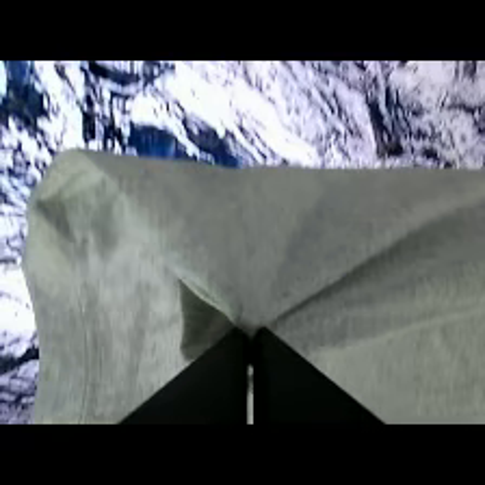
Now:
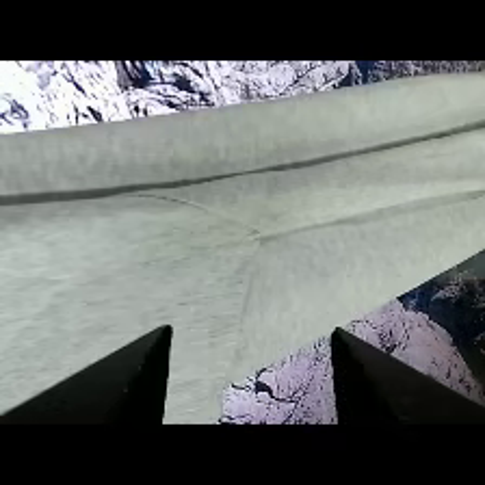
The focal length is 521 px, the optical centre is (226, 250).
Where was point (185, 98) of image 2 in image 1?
[431, 167]
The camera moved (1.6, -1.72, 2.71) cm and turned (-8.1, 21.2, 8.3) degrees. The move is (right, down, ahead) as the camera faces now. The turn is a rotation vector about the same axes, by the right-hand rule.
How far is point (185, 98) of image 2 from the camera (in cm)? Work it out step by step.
Same point in image 1: (431, 167)
Lens distortion: small
Corrected for the turn = (431, 167) rotated by (8.1, -21.2, -8.3) degrees = (214, 83)
Disparity in x = 214 − 185 = 29 px
Pixels from centre = 214 − 226 = -12 px
Depth = (focal length × move right − pixels from centre × move ahead) ÷ disparity = (521 × 1.6 − (-12) × 2.71) ÷ 29 = (833.6 − (-32.52)) ÷ 29 = 866.12 ÷ 29 = 29.9 cm
